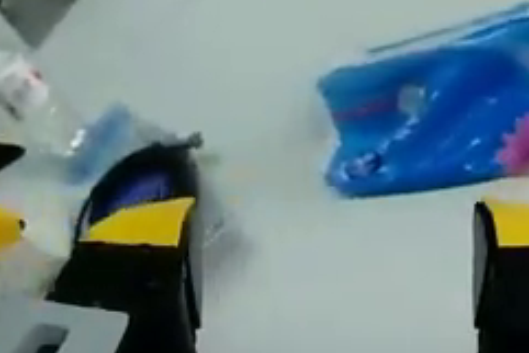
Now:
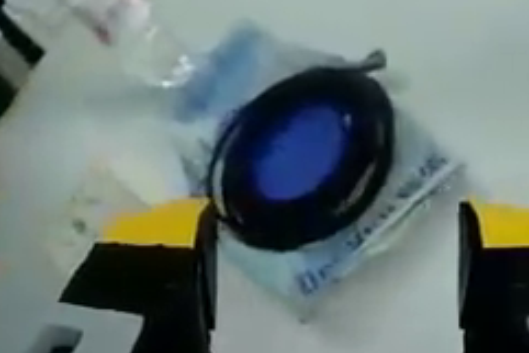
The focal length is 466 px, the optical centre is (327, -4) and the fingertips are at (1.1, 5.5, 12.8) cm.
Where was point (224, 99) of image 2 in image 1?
[101, 166]
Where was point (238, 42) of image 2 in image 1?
[111, 120]
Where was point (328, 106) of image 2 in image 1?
[155, 177]
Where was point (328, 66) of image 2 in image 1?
[162, 143]
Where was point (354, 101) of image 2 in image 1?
[173, 174]
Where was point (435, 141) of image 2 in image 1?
[224, 210]
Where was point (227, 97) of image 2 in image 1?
[103, 165]
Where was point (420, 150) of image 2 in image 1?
[213, 217]
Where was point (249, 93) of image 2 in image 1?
[113, 162]
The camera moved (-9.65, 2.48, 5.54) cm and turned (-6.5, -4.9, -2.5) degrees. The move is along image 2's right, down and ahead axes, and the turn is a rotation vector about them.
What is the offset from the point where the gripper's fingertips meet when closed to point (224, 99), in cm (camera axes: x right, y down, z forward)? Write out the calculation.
In image 1: (101, 166)
Lens distortion: too large to triangulate
Estimated depth: about 31.5 cm
Right of the camera: about -7.2 cm
Down from the camera: about 7.2 cm
From the fingertips = (right, down, depth) - fingertips = (-7.2, 7.2, 31.5) - (1.1, 5.5, 12.8) = (-8.3, 1.7, 18.7) cm
Would the fingertips close on that exact spot? no
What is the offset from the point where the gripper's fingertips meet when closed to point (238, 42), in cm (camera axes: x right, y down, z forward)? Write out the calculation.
In image 1: (111, 120)
Lens distortion: too large to triangulate
Estimated depth: about 33.6 cm
Right of the camera = (x - centre x) * depth / focal length = (238 - 327) * 33.6 / 466 = -6.4 cm
Down from the camera = (y - centre y) * depth / focal length = (42 - (-4)) * 33.6 / 466 = 3.3 cm
From the fingertips = (right, down, depth) - fingertips = (-6.4, 3.3, 33.6) - (1.1, 5.5, 12.8) = (-7.5, -2.2, 20.8) cm
Would the fingertips close on that exact spot? no
